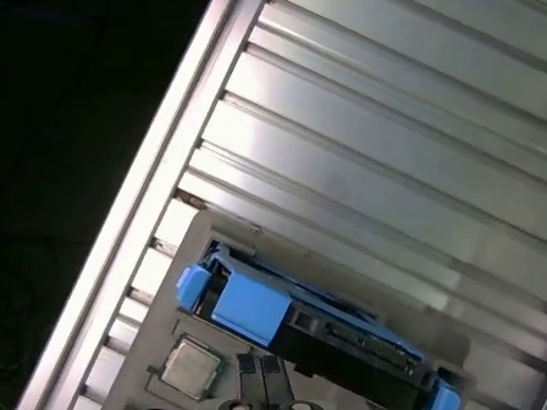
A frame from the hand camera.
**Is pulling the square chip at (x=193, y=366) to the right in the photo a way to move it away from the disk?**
no

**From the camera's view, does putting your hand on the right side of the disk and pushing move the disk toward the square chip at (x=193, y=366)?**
yes

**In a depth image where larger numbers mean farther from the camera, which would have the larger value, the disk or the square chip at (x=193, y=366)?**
the square chip

